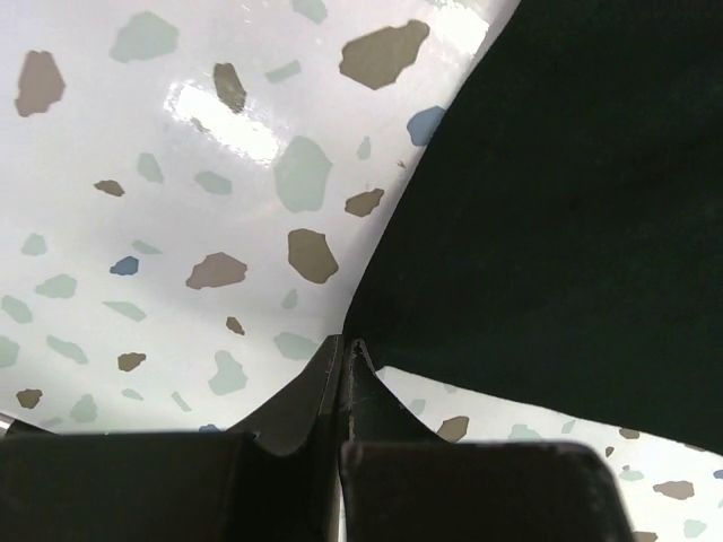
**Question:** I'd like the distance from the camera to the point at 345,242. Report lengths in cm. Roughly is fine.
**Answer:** The point at 345,242 sits about 15 centimeters away.

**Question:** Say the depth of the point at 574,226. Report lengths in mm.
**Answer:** That's 146 millimeters.

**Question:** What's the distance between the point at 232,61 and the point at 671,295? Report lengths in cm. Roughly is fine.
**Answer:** Roughly 17 centimeters.

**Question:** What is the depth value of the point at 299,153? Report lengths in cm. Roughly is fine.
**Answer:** It's roughly 14 centimeters from the lens.

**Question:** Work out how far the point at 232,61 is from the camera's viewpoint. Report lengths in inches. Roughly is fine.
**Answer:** Around 5 inches.

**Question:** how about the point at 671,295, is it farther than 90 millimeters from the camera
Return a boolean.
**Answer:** true

